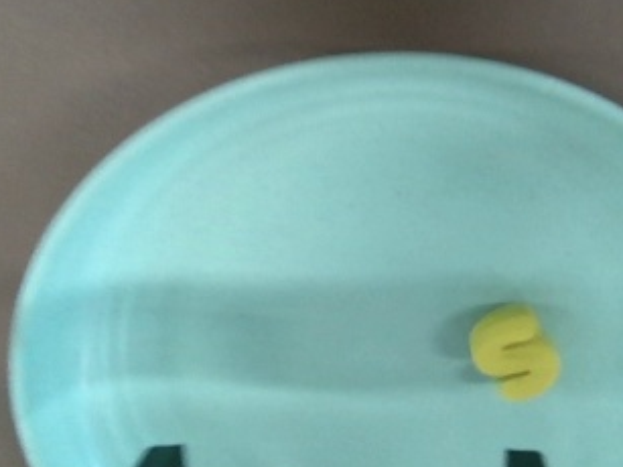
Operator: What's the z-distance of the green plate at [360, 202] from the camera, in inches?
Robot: 7.7 inches
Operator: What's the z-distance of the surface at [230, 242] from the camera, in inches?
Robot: 8.1 inches
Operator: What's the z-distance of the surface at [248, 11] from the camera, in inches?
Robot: 7.3 inches
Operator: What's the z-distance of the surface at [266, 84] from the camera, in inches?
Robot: 6.6 inches
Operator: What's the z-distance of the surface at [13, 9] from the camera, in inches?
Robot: 7.6 inches
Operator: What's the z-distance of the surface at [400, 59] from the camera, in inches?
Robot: 6.4 inches
